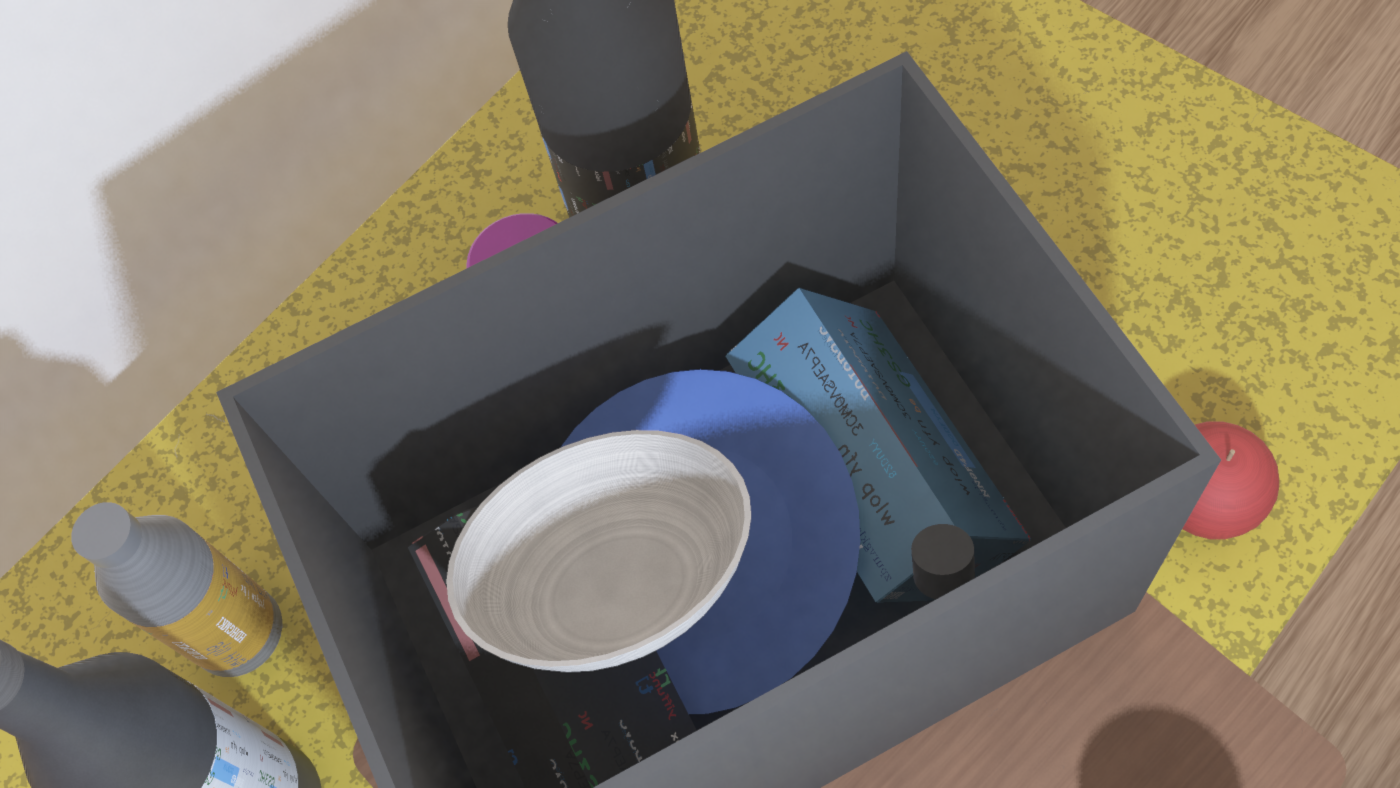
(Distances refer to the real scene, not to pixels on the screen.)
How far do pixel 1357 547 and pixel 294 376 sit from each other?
1.44 metres

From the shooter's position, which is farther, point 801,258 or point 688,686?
point 801,258

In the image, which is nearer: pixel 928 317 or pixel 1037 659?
pixel 1037 659

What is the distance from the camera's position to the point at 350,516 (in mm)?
837

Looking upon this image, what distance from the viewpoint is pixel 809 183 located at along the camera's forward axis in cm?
78.2

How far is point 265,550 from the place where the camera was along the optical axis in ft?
2.93

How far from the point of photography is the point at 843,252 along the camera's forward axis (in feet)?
2.83

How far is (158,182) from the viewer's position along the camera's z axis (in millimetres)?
966

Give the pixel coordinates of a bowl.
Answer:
[600,551]

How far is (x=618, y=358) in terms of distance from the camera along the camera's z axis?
83.7 centimetres

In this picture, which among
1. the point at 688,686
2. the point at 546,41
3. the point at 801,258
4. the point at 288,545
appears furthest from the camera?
the point at 801,258

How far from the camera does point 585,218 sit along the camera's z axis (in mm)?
712

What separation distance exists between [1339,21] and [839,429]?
161.9 centimetres

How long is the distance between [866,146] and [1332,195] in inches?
13.65

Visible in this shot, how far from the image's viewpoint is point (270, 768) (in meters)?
0.75

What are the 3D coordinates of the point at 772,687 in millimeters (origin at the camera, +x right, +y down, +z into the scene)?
(38, 153, 759)

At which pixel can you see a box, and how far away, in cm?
[880, 436], 76.9 cm

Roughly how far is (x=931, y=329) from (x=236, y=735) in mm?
466

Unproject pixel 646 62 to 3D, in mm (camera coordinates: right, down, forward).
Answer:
(-27, -168, 735)
